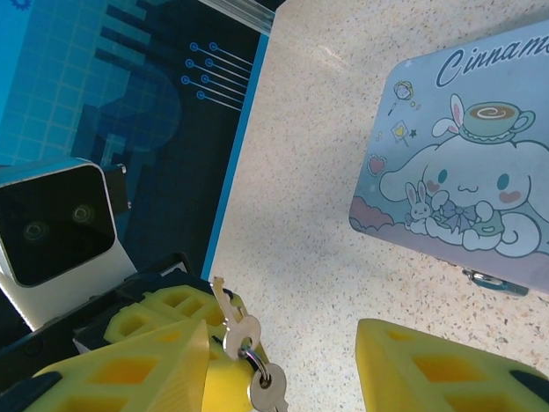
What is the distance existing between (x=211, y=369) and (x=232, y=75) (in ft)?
2.472

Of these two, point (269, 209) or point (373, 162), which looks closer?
point (373, 162)

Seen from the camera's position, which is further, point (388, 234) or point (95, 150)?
point (95, 150)

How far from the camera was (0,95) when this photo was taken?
0.584m

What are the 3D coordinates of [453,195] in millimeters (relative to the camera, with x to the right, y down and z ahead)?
(100, -6, 190)

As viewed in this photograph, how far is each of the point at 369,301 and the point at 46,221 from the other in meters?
0.272

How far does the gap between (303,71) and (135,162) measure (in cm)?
37.6

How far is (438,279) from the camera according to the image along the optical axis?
0.873 feet

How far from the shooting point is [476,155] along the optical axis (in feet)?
0.601

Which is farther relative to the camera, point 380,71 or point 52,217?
point 380,71

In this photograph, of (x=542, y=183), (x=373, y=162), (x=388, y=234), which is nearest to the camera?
(x=542, y=183)

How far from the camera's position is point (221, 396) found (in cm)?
10.4

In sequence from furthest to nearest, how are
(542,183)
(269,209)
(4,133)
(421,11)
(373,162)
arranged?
(4,133) > (269,209) > (421,11) > (373,162) > (542,183)

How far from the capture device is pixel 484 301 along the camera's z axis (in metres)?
0.233

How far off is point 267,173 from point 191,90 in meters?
0.301

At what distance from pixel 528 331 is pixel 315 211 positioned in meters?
0.257

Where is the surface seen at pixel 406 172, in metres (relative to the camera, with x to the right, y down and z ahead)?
(0.086, -0.021, 0.223)

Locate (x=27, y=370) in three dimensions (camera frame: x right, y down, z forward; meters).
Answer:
(-0.090, 0.060, 0.125)

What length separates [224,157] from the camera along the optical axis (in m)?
0.778

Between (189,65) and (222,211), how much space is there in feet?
1.040

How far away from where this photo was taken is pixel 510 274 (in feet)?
0.512

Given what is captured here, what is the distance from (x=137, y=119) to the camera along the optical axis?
0.688 meters

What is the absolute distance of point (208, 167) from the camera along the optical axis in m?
0.761
